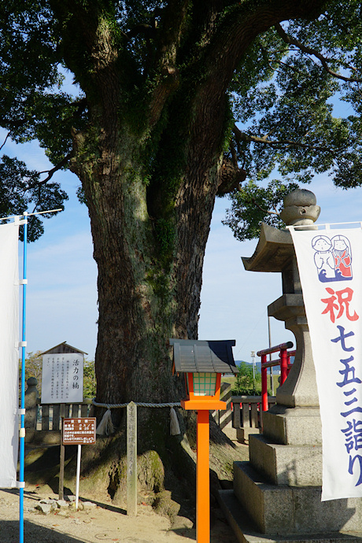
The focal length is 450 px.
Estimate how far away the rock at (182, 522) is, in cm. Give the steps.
Edge pixels: (171, 523), (193, 522)
True size: about 28.8 cm
Size in pixels = sqrt((193 - 171)^2 + (523 - 522)^2) = 22 px
Distance from the camera = focal length * true size / size in pixels = 450 * 28.8 / 22 = 589.1 cm
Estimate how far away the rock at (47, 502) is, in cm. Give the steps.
Edge pixels: (39, 500), (57, 506)
True size: about 25.2 cm
Size in pixels = sqrt((57 - 39)^2 + (506 - 500)^2) = 19 px
Distance from the camera = focal length * true size / size in pixels = 450 * 25.2 / 19 = 596.8 cm
